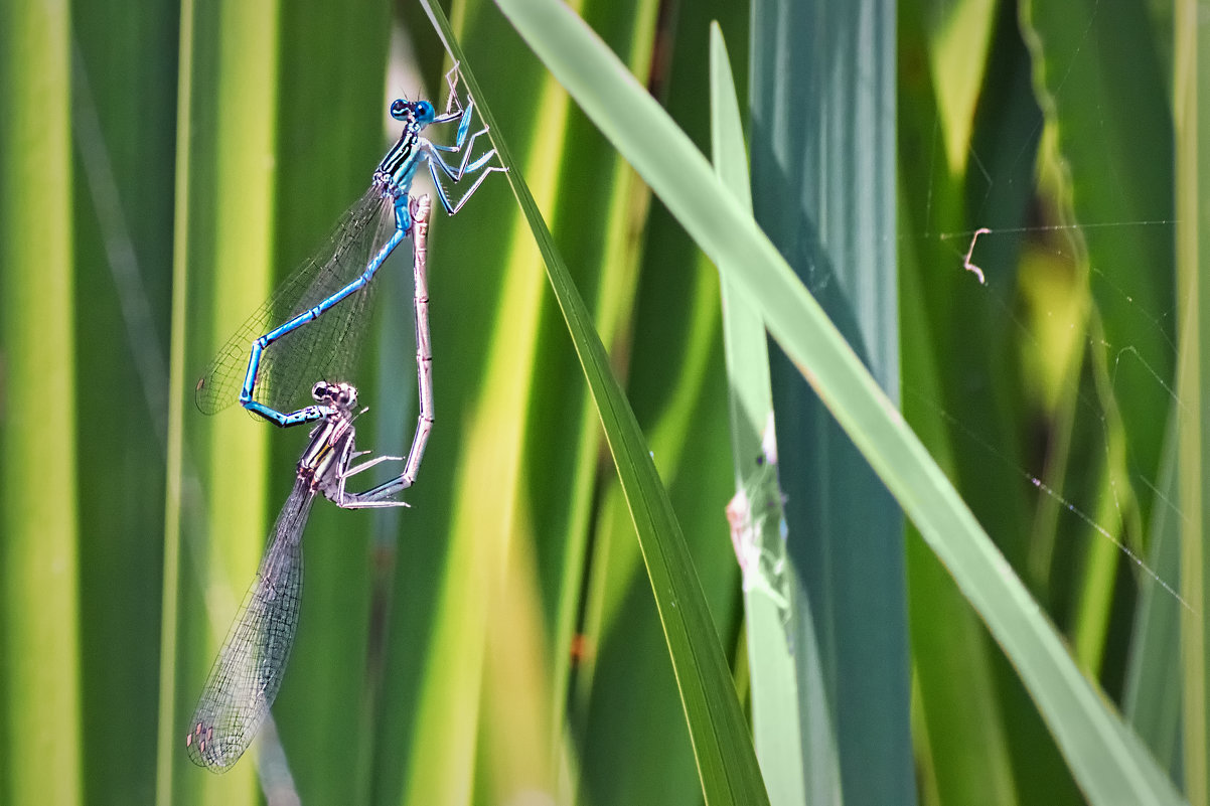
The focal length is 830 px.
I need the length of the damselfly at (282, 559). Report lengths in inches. about 1.8 in
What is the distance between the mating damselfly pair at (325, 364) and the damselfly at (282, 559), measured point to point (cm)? about 1.5 cm
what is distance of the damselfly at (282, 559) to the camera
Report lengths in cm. about 6.1 cm
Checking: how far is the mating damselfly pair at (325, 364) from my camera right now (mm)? about 64 mm
